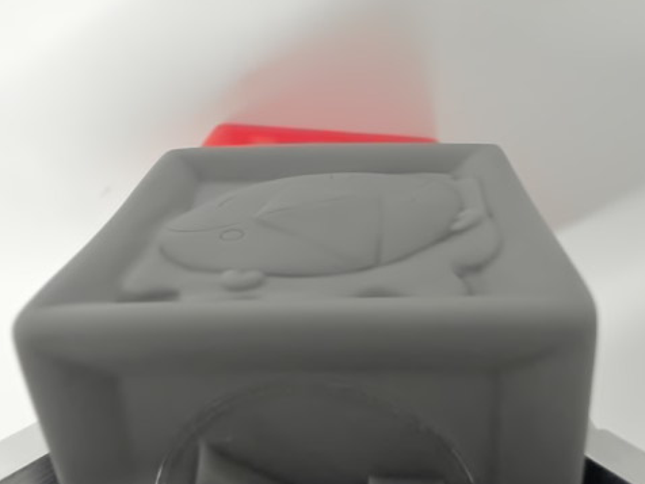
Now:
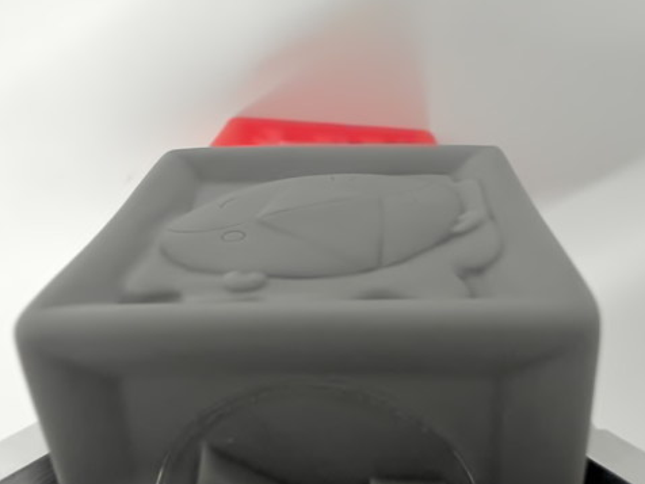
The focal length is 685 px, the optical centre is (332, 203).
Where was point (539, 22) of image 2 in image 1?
[553, 27]
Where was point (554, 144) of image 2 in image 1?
[567, 158]
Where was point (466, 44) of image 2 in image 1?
[474, 49]
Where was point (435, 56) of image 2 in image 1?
[440, 61]
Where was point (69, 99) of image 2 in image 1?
[43, 102]
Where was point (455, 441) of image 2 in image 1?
moved
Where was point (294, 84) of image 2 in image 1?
[287, 90]
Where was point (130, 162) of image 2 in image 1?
[109, 170]
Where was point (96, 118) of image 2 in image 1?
[73, 123]
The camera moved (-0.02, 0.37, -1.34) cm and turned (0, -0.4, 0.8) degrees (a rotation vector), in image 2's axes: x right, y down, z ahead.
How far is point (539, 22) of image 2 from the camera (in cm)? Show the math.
Match in image 1: (553, 27)
Lens distortion: small
With the camera's turn undone = (553, 27) rotated by (0, 0.4, -0.8) degrees = (556, 23)
Shift in x = 556 − 539 = 17 px
Pixels from centre = 556 − 332 = 224 px
Depth = (focal length × move right − pixels from centre × move ahead) / shift = (685 × (-0.02) − 224 × (-1.34)) / 17 = (-13.7 − (-300.16)) / 17 = 286.46 / 17 = 16.9 cm
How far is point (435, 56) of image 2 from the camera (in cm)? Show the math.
Match in image 1: (440, 61)
Lens distortion: small
With the camera's turn undone = (440, 61) rotated by (0, 0.4, -0.8) degrees = (443, 59)
Shift in x = 443 − 435 = 8 px, too small to triangulate
Depth ≈ 17.7 cm
